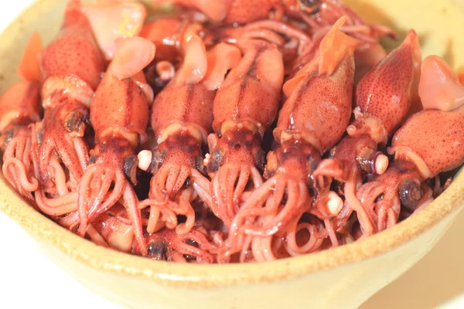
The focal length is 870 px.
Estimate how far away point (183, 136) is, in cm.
27.4
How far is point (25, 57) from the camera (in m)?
0.320
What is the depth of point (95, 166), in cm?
26.8
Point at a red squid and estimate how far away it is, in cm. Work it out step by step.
Pixel: (298, 142)
Edges: (252, 246), (345, 17)
Span in the image = √((345 − 252)² + (246 − 17)²) = 247 px
Physical span ≈ 7.5 cm
Depth = focal length × physical span / span in the image = 870 × 7.5 / 247 = 26.4 cm
